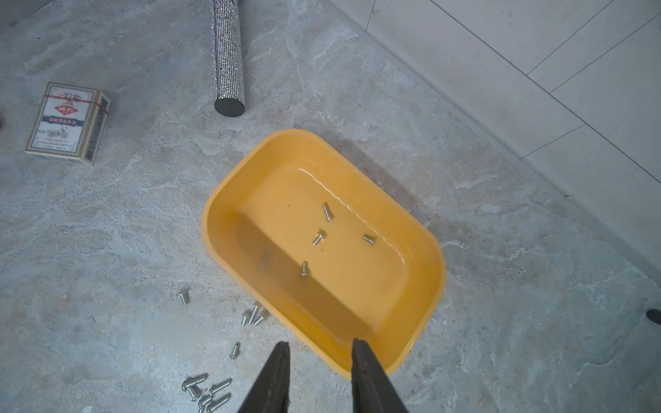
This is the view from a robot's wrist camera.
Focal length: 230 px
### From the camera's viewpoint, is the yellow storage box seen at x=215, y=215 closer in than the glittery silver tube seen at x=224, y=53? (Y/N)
Y

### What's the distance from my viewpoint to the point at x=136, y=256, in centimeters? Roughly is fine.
approx. 28 cm

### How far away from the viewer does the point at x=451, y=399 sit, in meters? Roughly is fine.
approx. 0.28 m

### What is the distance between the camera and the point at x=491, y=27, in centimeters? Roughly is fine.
approx. 30 cm

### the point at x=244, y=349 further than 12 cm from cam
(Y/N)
Y

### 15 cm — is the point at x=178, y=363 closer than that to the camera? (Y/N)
N

